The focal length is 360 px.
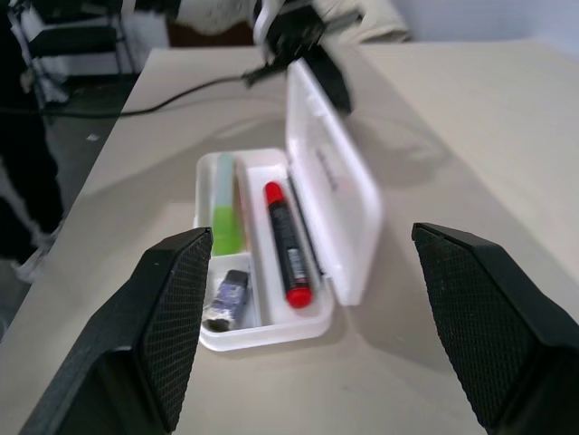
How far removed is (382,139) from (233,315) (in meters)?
0.292

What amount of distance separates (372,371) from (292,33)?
0.876 feet

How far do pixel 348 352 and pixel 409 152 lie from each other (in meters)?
0.261

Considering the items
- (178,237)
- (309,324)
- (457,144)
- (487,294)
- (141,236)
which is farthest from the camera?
(457,144)

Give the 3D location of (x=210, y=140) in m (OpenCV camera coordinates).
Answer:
(-0.085, -0.087, 0.412)

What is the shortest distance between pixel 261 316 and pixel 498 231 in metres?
0.216

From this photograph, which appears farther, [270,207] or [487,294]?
[270,207]

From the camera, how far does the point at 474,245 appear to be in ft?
0.253

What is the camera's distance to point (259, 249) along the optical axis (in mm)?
288

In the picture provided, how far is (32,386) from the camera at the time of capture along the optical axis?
0.208 m

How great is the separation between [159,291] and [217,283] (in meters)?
0.200

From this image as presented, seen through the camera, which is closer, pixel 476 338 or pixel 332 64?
pixel 476 338

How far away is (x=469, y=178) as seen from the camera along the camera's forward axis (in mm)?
364

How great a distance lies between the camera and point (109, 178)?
358 mm

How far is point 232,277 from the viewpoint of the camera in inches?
9.94

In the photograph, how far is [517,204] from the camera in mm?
334

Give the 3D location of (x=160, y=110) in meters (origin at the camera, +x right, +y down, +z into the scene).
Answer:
(-0.162, -0.139, 0.466)

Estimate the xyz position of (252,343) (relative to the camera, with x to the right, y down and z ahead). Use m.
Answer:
(-0.020, 0.079, 0.222)

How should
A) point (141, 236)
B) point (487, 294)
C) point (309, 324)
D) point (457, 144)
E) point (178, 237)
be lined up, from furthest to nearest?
point (457, 144) > point (141, 236) > point (309, 324) > point (178, 237) > point (487, 294)

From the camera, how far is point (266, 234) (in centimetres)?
30.1

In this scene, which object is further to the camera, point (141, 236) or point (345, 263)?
point (141, 236)

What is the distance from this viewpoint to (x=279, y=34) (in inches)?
12.14

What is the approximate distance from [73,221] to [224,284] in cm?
16.4
